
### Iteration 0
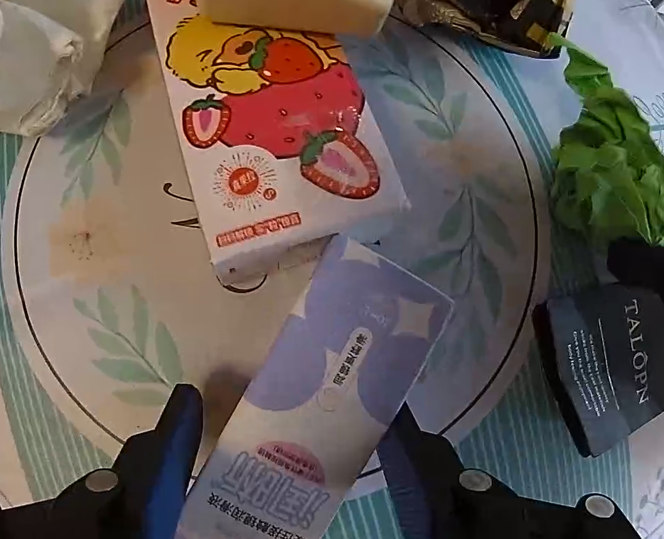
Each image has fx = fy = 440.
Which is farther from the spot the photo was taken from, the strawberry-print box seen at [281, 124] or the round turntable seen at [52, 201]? The round turntable.
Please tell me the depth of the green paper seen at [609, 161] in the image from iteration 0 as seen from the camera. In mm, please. Approx. 120 millimeters.

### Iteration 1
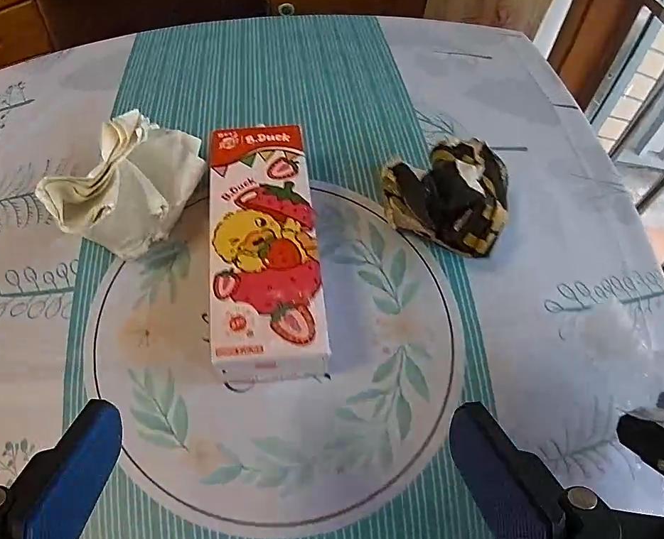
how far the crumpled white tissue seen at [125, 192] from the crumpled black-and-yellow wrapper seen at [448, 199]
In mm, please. Approx. 163 millimeters.
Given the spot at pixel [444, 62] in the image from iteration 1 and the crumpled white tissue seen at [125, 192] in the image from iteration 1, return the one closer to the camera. The crumpled white tissue seen at [125, 192] in the image from iteration 1.
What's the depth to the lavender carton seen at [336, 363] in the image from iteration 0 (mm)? Approx. 98 millimeters.
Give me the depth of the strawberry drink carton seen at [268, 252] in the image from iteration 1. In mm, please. Approx. 198 millimeters.
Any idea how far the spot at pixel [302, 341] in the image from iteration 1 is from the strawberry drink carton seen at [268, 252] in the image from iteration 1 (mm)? Approx. 46 millimeters.
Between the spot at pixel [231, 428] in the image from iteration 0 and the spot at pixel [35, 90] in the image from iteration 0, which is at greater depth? The spot at pixel [35, 90] in the image from iteration 0.
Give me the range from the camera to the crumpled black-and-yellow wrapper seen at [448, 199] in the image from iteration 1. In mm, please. Approx. 214 millimeters.
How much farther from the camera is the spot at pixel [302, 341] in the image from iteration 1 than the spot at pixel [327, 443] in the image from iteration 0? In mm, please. 86 millimeters.
